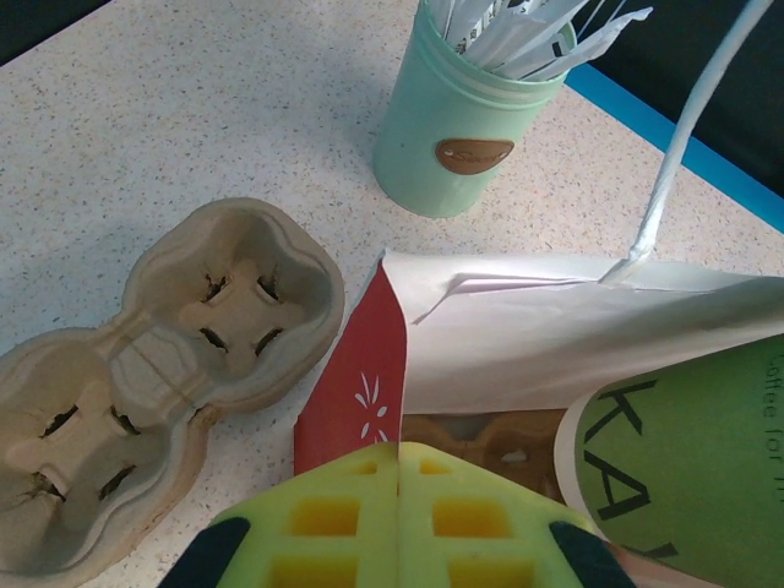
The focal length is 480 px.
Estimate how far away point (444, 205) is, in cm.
40.2
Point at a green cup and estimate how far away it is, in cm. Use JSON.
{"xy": [456, 119], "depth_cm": 31.3}
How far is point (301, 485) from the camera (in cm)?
7.2
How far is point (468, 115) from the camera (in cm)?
30.7
